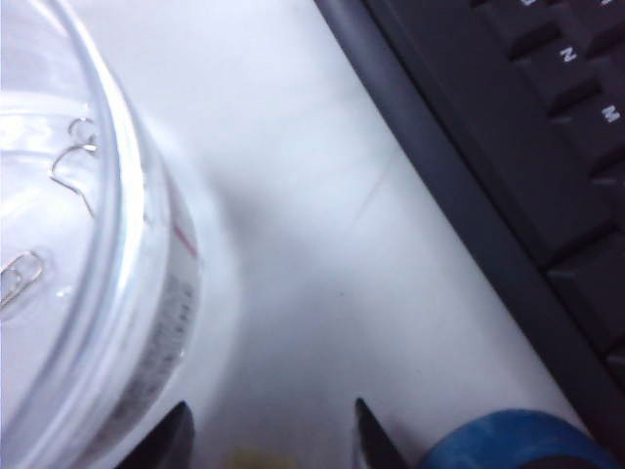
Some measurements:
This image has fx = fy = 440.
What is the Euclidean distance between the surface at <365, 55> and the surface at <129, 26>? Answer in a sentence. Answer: In the real scene, the surface at <365, 55> and the surface at <129, 26> are separated by 7.2 cm, point to point.
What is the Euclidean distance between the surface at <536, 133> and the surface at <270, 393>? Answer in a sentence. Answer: In the real scene, the surface at <536, 133> and the surface at <270, 393> are separated by 9.6 cm, point to point.
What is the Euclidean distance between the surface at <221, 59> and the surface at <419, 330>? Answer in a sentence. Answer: In the real scene, the surface at <221, 59> and the surface at <419, 330> are separated by 9.9 cm, point to point.
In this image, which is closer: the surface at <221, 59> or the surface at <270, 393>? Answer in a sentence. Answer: Of the surface at <221, 59> and the surface at <270, 393>, the shallower in depth is the surface at <270, 393>.
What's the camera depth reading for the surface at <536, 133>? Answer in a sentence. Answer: Looking through the camera, the surface at <536, 133> is about 11.6 cm away.
